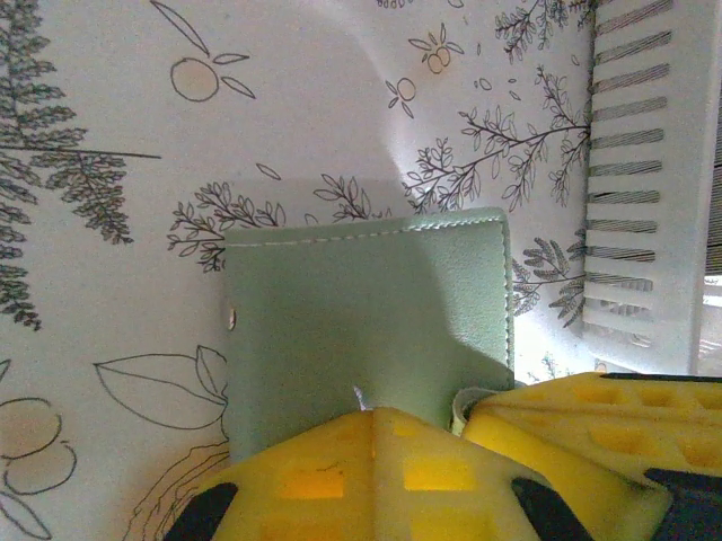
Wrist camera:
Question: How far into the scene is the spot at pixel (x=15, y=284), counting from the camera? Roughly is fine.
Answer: approximately 69 millimetres

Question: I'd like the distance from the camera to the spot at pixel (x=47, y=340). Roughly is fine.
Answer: approximately 72 millimetres

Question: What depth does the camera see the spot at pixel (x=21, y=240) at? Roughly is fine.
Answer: approximately 69 millimetres

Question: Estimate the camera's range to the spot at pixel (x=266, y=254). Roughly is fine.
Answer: approximately 81 millimetres

